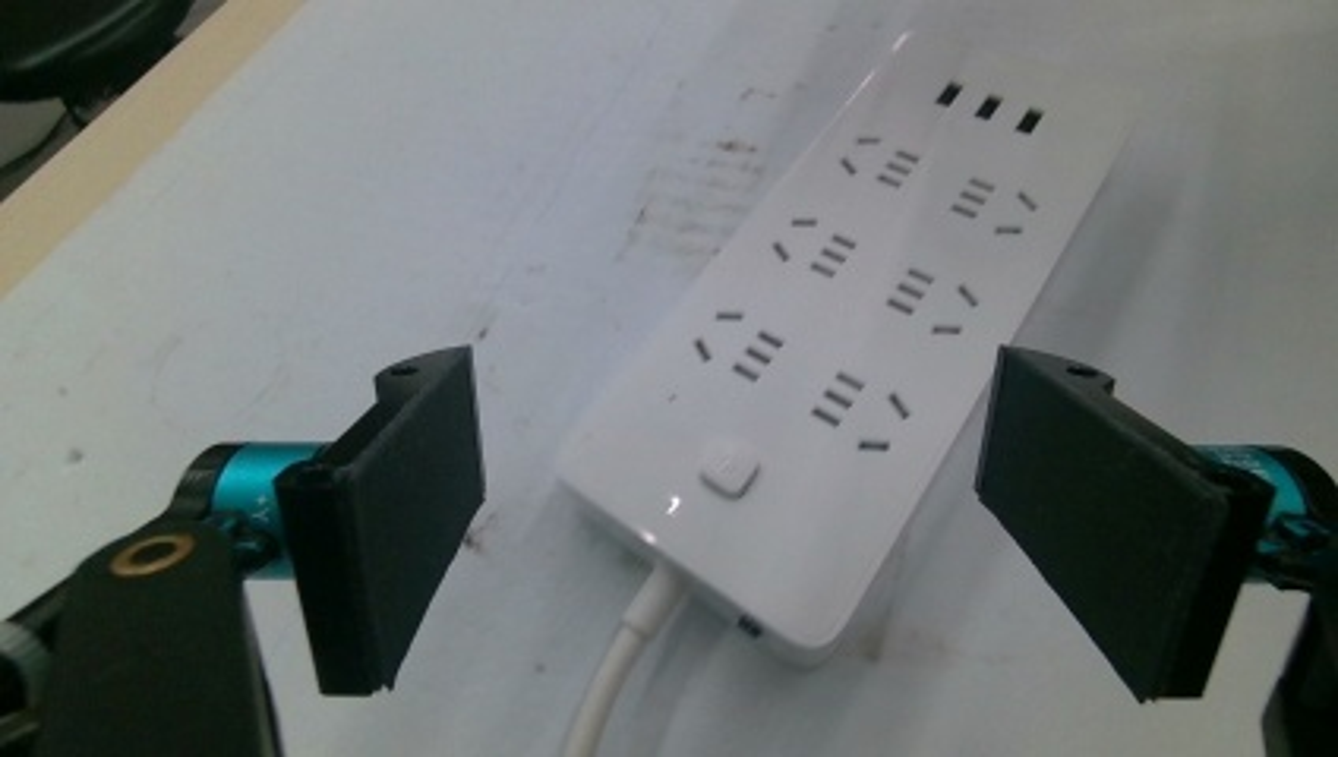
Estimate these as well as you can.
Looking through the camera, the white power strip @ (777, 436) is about 181 millimeters away.
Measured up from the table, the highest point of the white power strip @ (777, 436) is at 32 millimeters.
